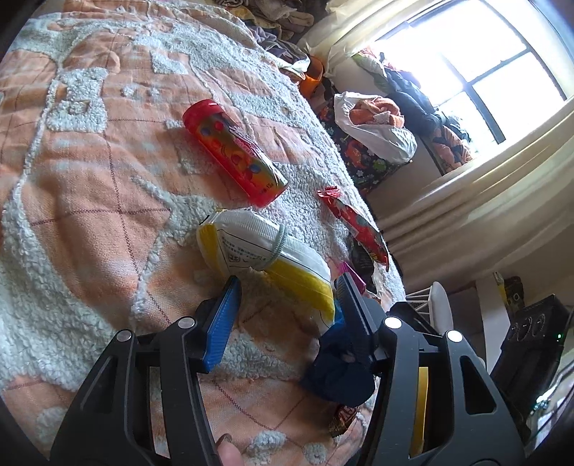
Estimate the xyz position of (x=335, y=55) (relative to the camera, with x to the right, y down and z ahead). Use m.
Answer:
(0.337, -1.187, 1.150)

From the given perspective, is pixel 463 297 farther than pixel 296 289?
Yes

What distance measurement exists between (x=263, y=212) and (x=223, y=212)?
5.8cm

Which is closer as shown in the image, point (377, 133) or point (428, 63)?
point (377, 133)

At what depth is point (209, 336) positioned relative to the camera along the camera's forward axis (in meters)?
0.070

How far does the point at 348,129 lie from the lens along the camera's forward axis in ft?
2.949

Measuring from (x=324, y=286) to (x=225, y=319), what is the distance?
6.4 centimetres

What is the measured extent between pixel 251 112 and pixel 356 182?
36.88 inches

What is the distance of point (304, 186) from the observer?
21.8 centimetres

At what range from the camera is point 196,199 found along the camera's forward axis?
12.5cm

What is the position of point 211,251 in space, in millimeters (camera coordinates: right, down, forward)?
(-39, 12, 109)

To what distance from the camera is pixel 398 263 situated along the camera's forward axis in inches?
51.90

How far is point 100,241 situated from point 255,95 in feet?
0.774

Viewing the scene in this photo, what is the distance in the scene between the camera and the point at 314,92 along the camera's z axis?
1.318 metres

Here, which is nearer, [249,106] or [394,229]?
[249,106]

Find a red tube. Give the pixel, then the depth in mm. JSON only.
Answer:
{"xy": [233, 151], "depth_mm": 139}

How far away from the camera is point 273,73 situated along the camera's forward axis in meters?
0.320

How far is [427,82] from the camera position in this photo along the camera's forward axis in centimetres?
141.4
